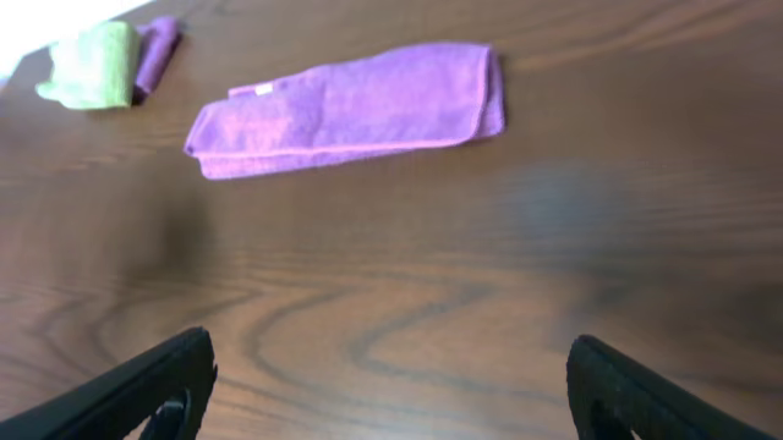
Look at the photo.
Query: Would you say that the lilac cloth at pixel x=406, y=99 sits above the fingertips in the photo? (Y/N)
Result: Y
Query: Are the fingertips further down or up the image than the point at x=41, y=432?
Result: up
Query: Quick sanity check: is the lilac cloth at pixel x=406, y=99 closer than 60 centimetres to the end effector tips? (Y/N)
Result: Y
